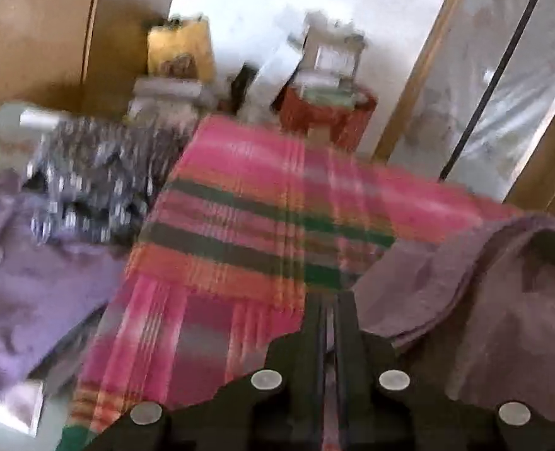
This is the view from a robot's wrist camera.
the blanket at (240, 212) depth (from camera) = 38.6 cm.
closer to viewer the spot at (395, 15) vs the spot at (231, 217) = The spot at (231, 217).
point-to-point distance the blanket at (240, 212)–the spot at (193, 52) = 106.1 cm.
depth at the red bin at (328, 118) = 116.4 cm.
